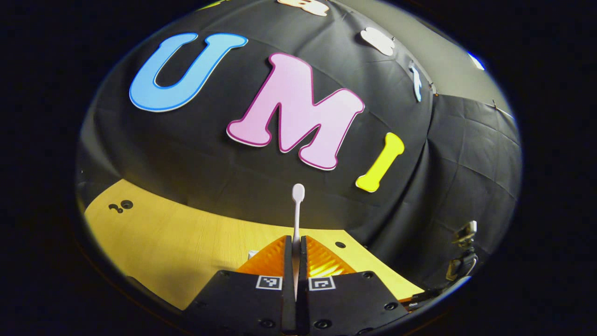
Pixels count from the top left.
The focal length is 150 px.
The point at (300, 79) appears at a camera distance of 32.9 cm.
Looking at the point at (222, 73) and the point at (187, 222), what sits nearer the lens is the point at (222, 73).
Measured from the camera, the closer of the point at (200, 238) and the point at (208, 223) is the point at (200, 238).
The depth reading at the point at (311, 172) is 47.1 cm.
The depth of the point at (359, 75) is 38.2 cm.
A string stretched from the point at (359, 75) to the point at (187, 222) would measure 78.5 cm.
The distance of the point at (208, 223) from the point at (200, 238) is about 8.0 cm.
